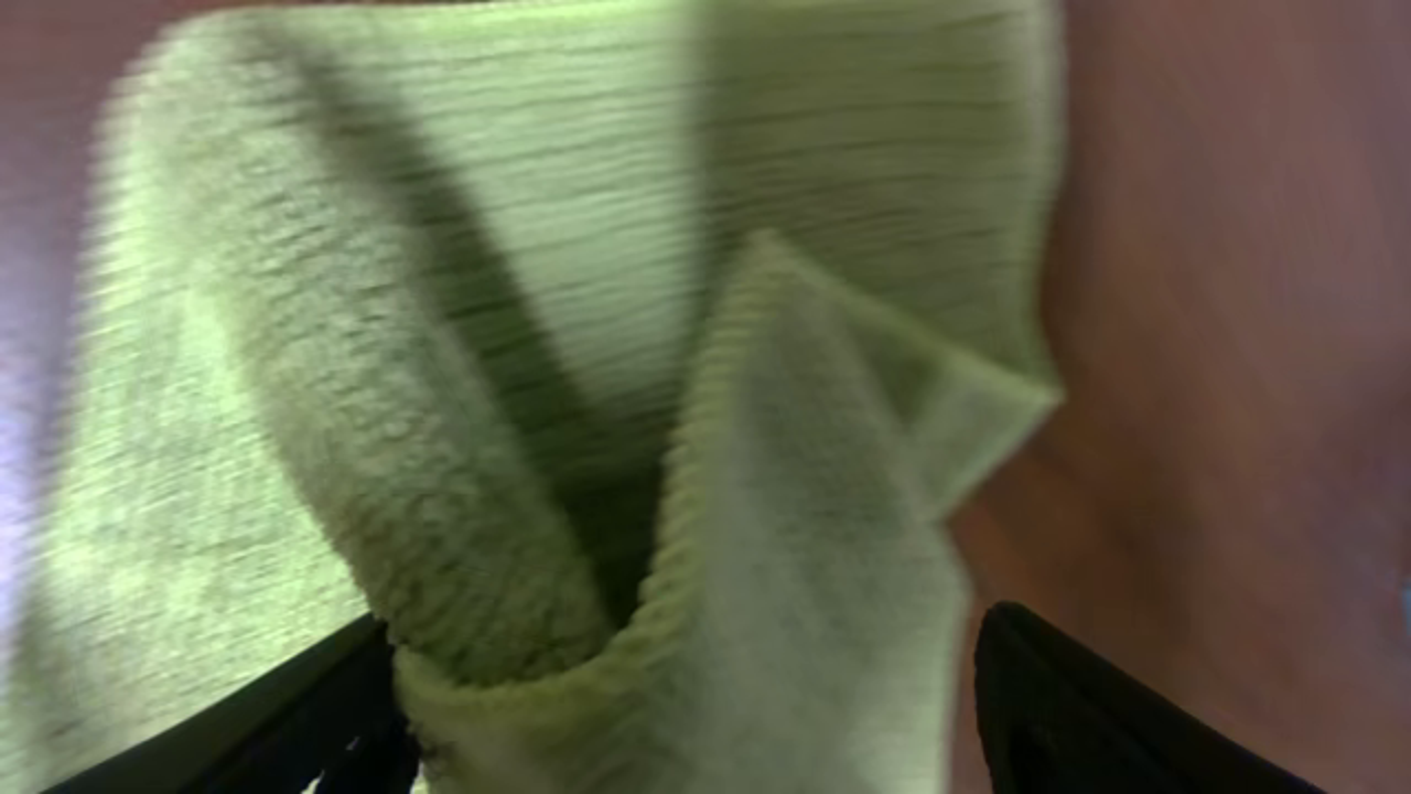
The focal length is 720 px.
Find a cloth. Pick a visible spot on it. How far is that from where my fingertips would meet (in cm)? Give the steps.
Where the fingertips would meet: at (697, 656), depth ~ 9.5 cm
Cloth: at (565, 373), depth ~ 12.6 cm
Ahead = object depth - fingertip depth = 12.6 - 9.5 = 3.1 cm
Right of the fingertips ~ -2.3 cm
Down from the fingertips ~ -3.8 cm
Total distance = sqrt(ahead**2 + right**2 + down**2) = sqrt(3.1**2 + (-2.3)**2 + (-3.8)**2) = 5.4 cm
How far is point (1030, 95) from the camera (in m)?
0.160
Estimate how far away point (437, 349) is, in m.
0.104
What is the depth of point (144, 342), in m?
0.101
